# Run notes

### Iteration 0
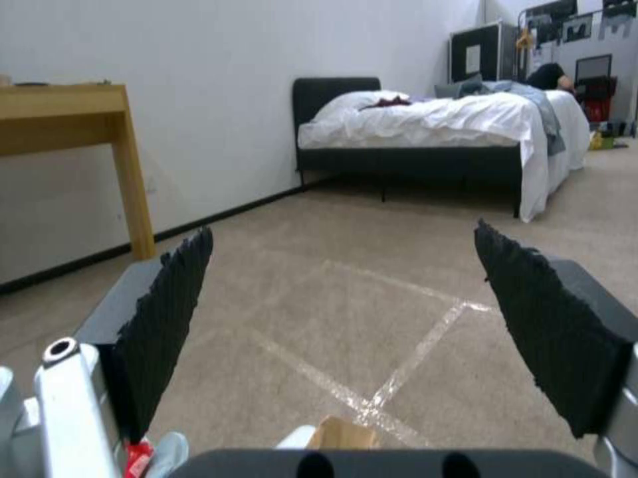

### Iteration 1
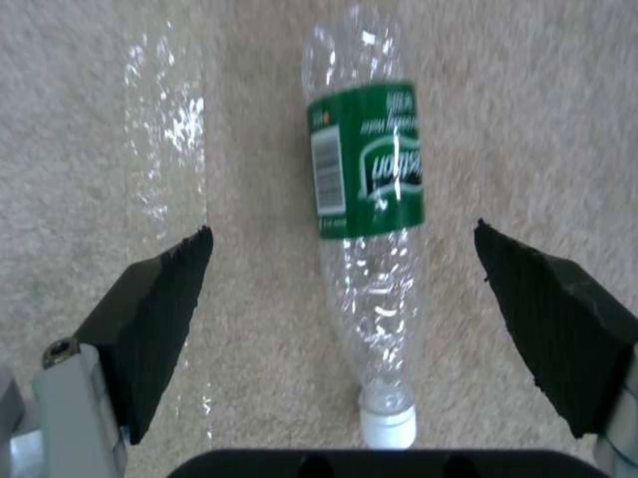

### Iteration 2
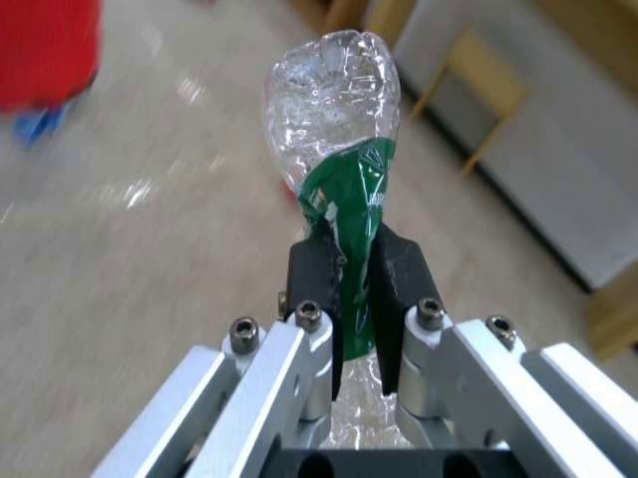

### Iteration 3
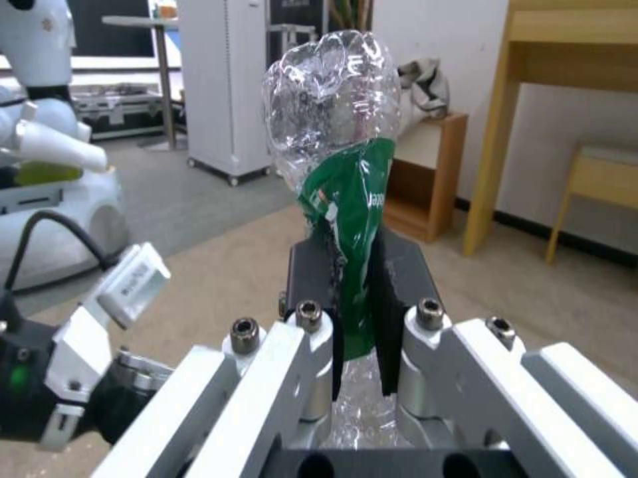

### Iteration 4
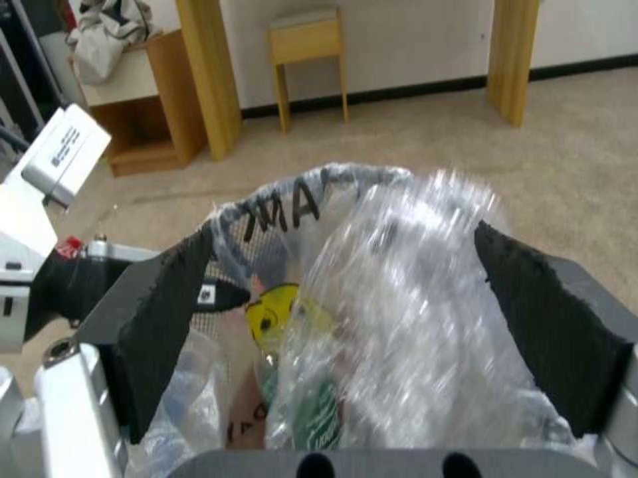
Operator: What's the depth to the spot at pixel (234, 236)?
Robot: 0.27 metres
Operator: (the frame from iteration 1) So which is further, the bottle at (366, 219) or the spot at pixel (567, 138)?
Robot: The spot at pixel (567, 138)
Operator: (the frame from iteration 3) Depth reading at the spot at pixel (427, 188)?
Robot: 1.73 metres
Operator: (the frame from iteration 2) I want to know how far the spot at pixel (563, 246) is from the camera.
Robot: 1.60 metres
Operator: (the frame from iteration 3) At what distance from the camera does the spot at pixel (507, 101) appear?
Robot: 1.36 metres
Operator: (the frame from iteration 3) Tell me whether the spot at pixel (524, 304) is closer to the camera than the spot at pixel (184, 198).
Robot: Yes
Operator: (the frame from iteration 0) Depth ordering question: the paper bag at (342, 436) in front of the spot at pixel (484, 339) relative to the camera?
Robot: Yes
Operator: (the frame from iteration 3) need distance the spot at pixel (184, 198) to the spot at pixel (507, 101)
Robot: 1.67 metres
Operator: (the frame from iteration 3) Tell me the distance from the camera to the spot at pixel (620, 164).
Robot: 1.24 metres
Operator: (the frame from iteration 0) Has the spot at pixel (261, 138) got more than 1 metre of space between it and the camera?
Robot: Yes
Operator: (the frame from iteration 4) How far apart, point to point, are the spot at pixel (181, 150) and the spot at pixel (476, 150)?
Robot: 1.30 metres
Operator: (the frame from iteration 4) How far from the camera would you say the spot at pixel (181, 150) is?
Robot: 1.54 metres
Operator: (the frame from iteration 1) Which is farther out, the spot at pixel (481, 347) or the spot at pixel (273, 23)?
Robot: The spot at pixel (481, 347)
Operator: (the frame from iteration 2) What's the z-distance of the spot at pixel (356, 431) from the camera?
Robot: 0.54 metres
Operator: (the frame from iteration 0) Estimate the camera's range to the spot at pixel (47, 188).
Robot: 1.90 metres
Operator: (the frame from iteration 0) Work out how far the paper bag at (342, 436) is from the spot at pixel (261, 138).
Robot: 2.49 metres
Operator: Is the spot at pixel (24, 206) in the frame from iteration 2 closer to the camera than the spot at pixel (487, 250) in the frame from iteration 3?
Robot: Yes
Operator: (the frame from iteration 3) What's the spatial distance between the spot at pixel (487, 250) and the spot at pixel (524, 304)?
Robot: 0.35 metres
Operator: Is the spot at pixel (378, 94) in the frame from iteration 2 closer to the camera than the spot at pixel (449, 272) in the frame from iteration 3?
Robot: Yes
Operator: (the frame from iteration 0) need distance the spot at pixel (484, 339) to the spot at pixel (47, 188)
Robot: 2.35 metres
